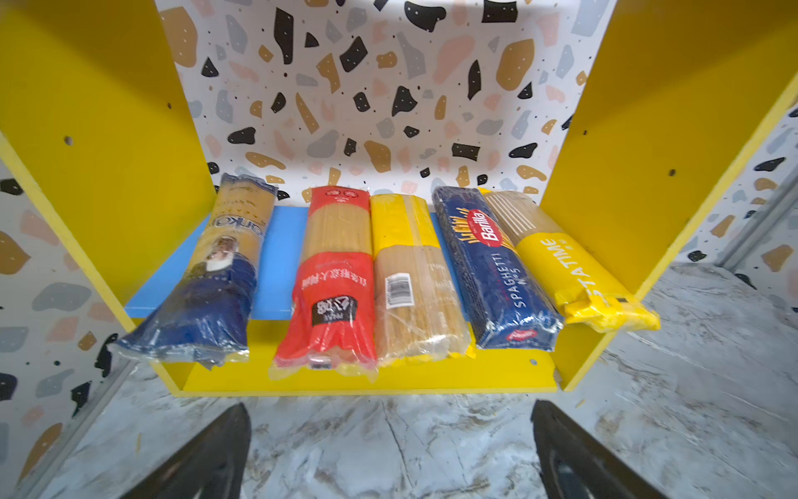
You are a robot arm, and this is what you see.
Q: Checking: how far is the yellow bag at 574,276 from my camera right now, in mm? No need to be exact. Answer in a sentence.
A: The estimated depth of the yellow bag at 574,276 from the camera is 274mm.
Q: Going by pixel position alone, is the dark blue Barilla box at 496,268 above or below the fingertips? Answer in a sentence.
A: In the camera image, the dark blue Barilla box at 496,268 is above the fingertips.
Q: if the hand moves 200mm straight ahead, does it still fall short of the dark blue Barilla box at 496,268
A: No
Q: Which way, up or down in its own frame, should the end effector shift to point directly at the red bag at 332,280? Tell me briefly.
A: Move the gripper down.
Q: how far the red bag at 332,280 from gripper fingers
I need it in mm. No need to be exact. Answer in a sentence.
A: The distance from the fingertips to the red bag at 332,280 is 157mm.
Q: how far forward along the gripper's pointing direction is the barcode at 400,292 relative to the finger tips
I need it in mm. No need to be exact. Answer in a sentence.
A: The approach depth from the fingertips to the barcode at 400,292 is about 149mm.
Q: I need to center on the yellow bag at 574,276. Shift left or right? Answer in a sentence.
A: Relative to the end effector, the yellow bag at 574,276 falls on the right.
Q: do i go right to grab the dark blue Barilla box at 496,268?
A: Yes
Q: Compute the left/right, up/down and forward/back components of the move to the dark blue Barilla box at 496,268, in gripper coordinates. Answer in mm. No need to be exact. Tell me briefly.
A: You'd move 101mm to the right, 36mm down and 171mm forward.
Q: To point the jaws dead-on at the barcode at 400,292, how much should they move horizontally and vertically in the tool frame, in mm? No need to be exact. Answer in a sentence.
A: It's 9mm to the right and 47mm down in the gripper's frame.
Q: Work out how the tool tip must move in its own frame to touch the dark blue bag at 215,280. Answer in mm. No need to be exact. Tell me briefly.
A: Move the gripper 147mm to the left, 31mm down and 144mm forward.
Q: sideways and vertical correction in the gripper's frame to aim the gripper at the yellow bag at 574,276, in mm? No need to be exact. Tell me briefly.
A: You'd move 180mm to the right and 47mm down.
